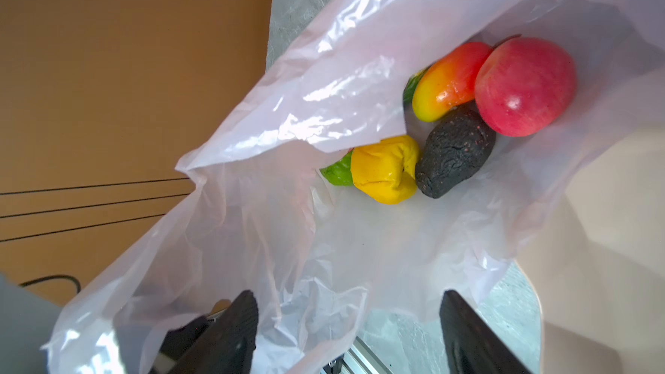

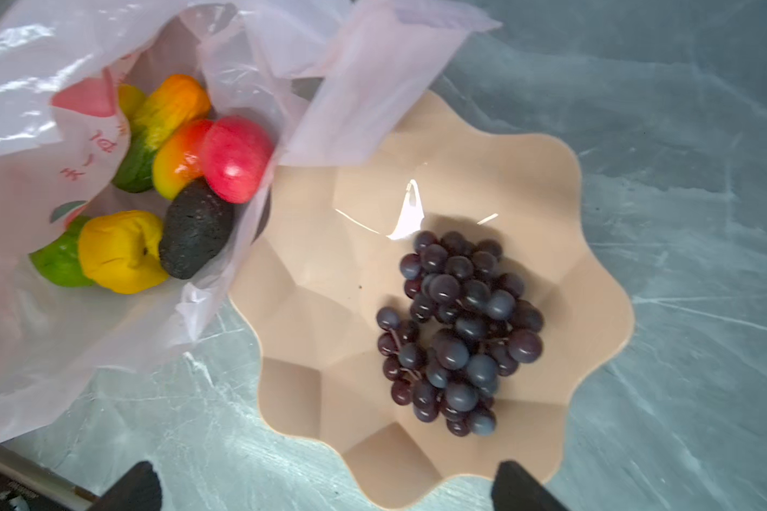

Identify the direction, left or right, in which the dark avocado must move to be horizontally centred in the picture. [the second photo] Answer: Right.
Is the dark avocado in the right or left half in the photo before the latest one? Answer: Right.
